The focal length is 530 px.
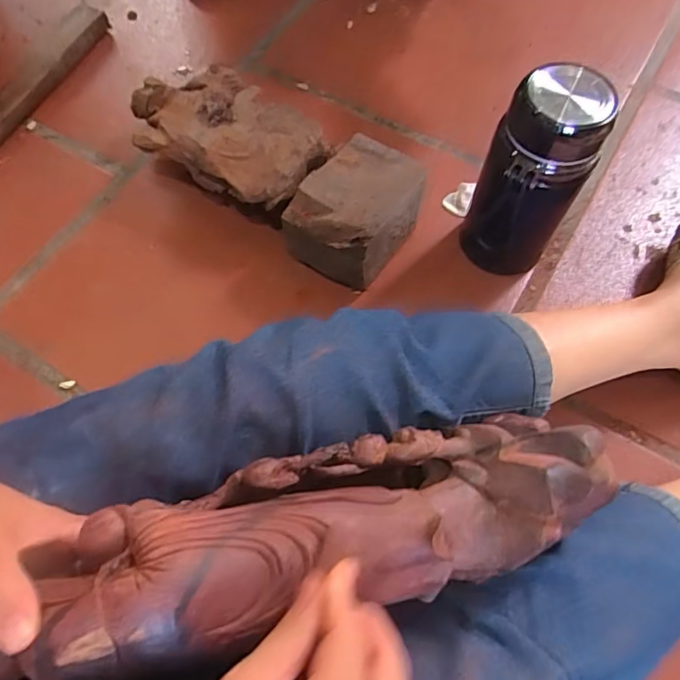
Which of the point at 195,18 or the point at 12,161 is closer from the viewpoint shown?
the point at 12,161

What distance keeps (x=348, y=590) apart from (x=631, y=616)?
230 millimetres

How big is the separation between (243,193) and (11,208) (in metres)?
0.321

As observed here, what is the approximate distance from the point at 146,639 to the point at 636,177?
0.720 meters

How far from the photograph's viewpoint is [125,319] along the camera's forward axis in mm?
612

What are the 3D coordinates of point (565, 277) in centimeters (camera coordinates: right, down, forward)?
(26.3, -7.4, 61.5)

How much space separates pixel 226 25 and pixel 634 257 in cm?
68.7

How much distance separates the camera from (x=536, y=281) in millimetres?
612

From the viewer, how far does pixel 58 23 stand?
2.614 feet

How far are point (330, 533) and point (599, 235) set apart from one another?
53.0 cm

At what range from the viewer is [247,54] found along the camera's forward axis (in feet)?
2.597

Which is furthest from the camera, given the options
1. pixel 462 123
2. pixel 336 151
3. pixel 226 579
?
pixel 462 123

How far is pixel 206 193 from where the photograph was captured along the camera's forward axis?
663mm

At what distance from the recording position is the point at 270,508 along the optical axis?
289mm

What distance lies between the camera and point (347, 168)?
566 millimetres

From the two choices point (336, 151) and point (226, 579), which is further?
point (336, 151)

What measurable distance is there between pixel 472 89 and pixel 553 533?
0.629 m

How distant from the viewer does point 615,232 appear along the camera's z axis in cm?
63.5

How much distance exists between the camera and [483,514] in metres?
0.325

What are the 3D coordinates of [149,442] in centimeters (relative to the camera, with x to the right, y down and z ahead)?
(-12.0, 6.5, 33.2)

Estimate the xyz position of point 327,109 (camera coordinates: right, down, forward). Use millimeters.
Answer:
(-18, -325, 742)

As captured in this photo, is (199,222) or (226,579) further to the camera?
(199,222)

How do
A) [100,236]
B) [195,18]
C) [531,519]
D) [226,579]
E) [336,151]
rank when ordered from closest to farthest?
[226,579] → [531,519] → [336,151] → [100,236] → [195,18]
